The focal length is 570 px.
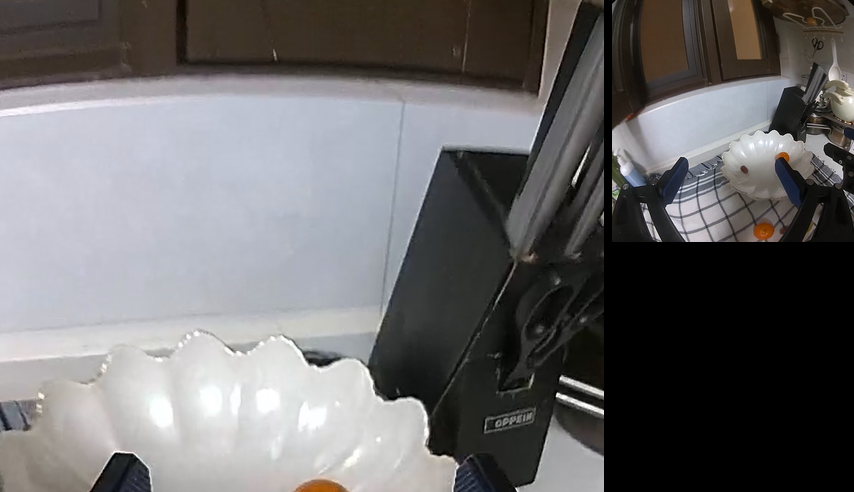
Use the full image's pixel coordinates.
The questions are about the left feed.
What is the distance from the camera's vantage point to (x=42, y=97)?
394mm

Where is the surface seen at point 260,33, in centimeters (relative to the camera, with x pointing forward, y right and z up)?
(45.9, -3.5, 18.1)

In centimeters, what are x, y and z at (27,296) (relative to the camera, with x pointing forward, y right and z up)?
(42.9, -22.7, -3.7)

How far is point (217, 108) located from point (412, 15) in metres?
0.209

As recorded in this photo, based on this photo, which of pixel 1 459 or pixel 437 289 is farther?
pixel 437 289

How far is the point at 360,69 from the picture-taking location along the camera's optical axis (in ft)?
1.621

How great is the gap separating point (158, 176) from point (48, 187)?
8.5cm

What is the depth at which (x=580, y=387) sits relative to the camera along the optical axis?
38.2cm

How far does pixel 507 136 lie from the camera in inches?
18.91

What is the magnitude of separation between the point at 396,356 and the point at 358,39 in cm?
27.6

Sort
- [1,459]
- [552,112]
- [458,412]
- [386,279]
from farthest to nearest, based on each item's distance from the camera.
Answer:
1. [386,279]
2. [458,412]
3. [1,459]
4. [552,112]

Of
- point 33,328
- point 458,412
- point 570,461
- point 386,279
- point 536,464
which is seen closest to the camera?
point 458,412

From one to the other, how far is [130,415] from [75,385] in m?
0.048

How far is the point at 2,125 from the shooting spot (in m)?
0.373

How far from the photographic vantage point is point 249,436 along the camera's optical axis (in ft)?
1.320

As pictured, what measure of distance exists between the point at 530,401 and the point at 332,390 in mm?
143

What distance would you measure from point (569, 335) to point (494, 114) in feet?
0.752

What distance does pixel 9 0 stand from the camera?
0.463 m

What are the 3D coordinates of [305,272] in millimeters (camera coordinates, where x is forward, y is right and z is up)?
(486, 3, -23)

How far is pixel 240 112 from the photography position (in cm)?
41.9

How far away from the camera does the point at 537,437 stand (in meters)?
0.364

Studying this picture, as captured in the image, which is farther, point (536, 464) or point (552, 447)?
point (552, 447)

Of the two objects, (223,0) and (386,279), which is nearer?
(223,0)
